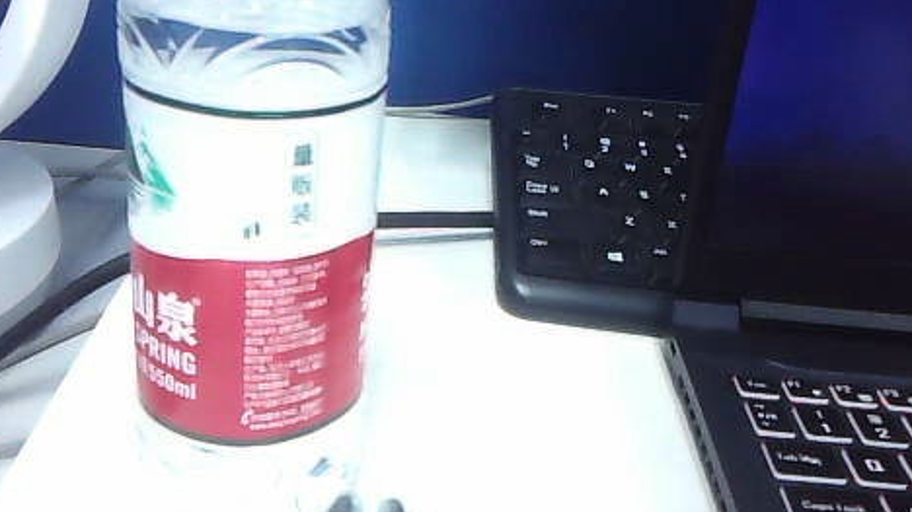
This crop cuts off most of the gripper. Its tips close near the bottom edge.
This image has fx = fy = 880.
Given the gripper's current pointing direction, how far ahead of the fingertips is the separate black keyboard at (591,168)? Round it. 11 in more.
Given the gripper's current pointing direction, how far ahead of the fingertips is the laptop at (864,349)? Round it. 7 in more.
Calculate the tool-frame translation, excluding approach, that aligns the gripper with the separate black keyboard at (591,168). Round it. Move the gripper 3 in right and 5 in down.
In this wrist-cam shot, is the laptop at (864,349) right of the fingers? yes
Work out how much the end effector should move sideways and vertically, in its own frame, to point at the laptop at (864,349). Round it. The sideways and vertical offset from the gripper's axis to the laptop at (864,349) is 6 in right and 6 in down.
